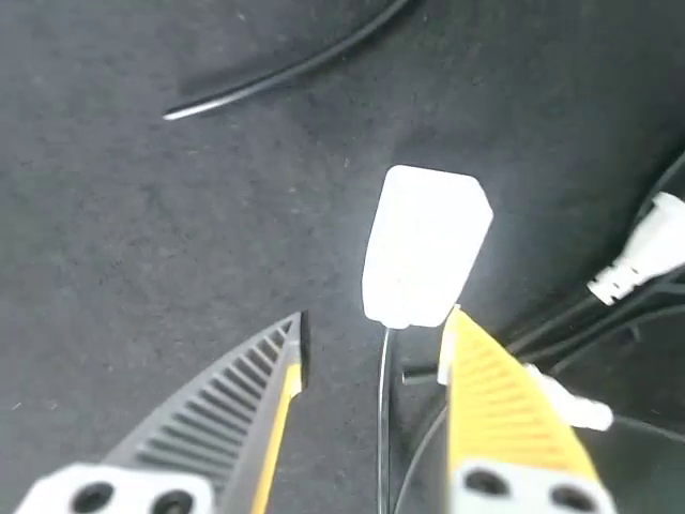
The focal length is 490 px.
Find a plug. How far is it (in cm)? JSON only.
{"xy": [653, 252], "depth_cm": 15.9}
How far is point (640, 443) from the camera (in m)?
0.215
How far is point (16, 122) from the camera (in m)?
0.144
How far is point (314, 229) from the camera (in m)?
0.162
